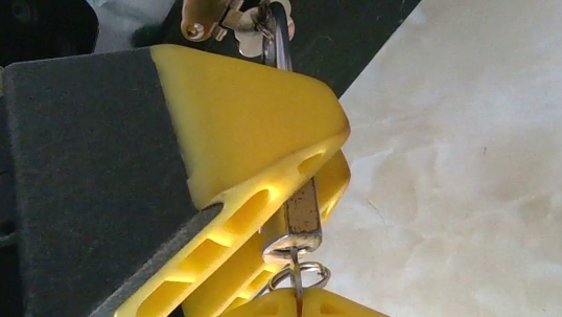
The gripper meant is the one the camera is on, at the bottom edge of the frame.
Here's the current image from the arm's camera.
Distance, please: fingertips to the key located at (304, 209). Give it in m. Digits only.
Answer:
0.024
